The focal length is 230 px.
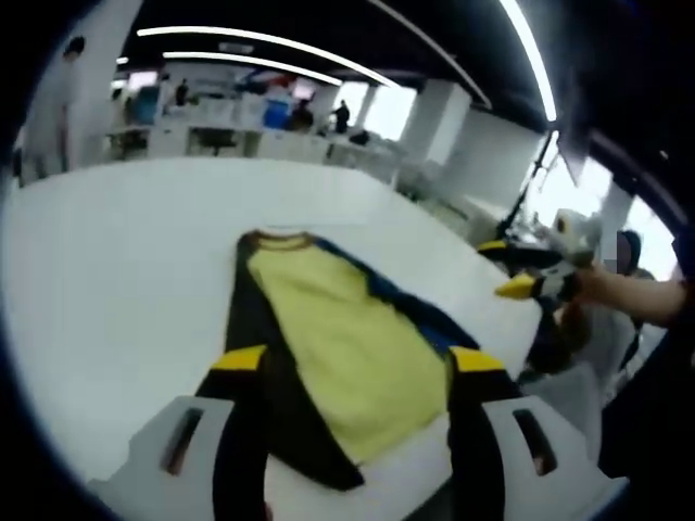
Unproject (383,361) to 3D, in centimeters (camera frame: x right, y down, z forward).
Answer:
(3.9, 15.3, 30.2)

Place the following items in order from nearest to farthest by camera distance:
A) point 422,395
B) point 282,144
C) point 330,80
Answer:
point 422,395 → point 282,144 → point 330,80

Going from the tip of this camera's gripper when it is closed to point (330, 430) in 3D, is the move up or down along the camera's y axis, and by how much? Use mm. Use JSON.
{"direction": "down", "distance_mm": 137}

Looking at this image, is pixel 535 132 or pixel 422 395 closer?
pixel 422 395

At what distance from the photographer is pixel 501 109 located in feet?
11.73

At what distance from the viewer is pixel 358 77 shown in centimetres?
571.1

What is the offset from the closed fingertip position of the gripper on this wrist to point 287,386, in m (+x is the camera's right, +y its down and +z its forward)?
(-0.072, 0.094, 0.088)

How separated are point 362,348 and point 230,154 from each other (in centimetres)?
333.6

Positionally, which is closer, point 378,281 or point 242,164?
point 378,281

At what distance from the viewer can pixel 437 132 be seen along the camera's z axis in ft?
12.21

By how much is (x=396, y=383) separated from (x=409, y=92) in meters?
6.71

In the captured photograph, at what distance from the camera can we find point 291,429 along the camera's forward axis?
0.17 metres

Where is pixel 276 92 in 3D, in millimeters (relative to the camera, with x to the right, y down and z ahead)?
(-2638, -5318, 5928)

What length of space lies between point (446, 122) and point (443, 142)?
1.458 feet

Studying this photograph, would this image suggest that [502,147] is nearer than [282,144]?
No

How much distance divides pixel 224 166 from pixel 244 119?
1623 mm

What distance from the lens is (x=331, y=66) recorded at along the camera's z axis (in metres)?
5.20

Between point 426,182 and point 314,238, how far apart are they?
3.19 m

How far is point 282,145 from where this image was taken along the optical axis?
2107 mm

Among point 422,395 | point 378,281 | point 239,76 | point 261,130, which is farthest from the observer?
point 239,76

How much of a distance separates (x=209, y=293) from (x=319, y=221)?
0.36 metres

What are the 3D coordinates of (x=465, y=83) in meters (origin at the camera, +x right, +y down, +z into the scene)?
(2.134, -3.349, 3.219)

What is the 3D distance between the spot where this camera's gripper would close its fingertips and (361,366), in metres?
0.19

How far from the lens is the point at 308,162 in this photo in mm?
2391

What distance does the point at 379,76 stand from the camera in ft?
15.42

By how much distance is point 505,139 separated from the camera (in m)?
3.76

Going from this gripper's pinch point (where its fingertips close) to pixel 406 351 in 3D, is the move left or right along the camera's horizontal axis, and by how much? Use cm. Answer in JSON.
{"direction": "right", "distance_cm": 8.1}
